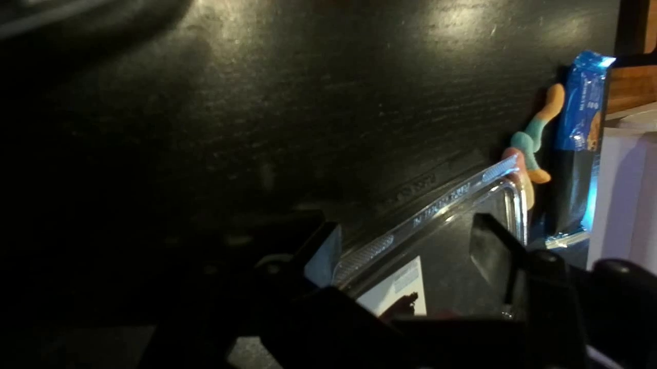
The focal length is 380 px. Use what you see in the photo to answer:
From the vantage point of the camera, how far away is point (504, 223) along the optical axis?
9.63 inches

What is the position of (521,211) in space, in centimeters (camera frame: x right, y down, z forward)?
(12.1, 1.6, 24.1)

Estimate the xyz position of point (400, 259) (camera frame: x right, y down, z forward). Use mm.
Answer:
(35, 36, 189)

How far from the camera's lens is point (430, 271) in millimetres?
206

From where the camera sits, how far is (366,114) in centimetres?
16.0

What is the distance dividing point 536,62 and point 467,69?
0.073 meters

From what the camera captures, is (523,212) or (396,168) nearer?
(396,168)

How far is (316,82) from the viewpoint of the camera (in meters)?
0.142

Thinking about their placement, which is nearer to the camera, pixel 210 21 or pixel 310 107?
pixel 210 21

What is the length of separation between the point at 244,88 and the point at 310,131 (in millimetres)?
31

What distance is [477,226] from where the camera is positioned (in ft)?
0.538

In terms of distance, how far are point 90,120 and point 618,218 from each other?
183.1 centimetres

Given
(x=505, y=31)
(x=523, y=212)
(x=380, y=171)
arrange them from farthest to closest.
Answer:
(x=523, y=212)
(x=505, y=31)
(x=380, y=171)

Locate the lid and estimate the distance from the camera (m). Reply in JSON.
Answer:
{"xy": [451, 245], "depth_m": 0.215}

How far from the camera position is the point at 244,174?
0.430ft

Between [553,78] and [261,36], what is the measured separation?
21.8 cm

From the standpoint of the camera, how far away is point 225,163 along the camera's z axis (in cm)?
12.6

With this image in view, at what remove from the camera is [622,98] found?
7.823ft
